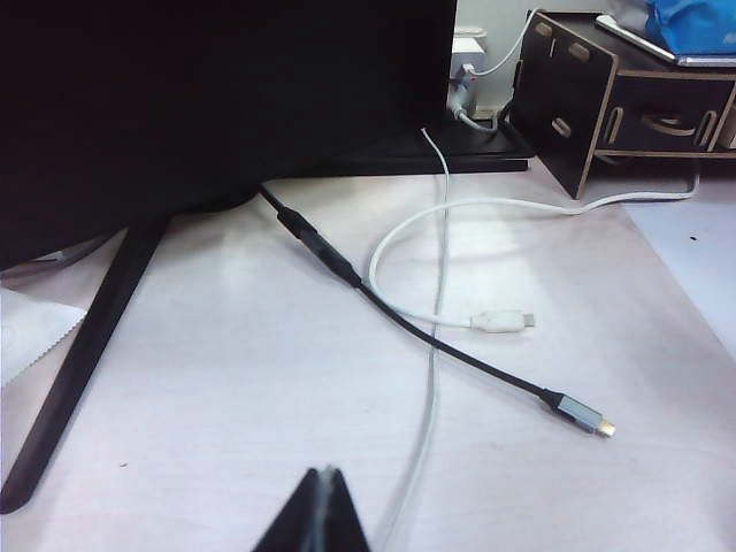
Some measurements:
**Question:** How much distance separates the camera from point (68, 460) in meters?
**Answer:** 0.243m

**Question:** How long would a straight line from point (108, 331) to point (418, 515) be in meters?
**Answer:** 0.206m

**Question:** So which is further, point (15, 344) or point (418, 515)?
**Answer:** Point (15, 344)

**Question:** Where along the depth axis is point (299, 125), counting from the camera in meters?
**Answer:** 0.371m

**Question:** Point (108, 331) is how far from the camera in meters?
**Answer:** 0.308m

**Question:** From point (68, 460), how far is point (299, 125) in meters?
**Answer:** 0.248m

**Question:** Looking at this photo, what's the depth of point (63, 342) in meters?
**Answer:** 0.300m

